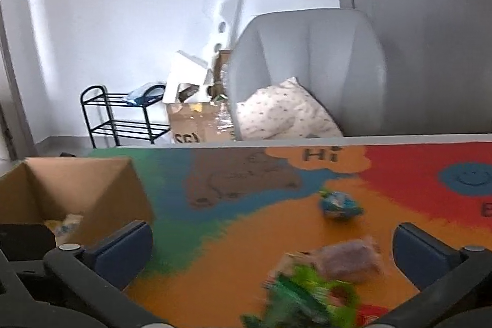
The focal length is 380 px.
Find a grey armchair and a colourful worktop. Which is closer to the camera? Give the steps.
Grey armchair: at (310, 62), depth ≈ 113.8 cm
Colourful worktop: at (411, 205), depth ≈ 40.6 cm
Comparison: 40.6 < 113.8
Closer: colourful worktop
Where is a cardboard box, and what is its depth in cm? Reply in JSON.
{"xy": [96, 200], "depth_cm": 29.2}
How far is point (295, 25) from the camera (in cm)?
114.4
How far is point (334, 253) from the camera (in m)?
0.31
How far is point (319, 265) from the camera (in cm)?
31.6
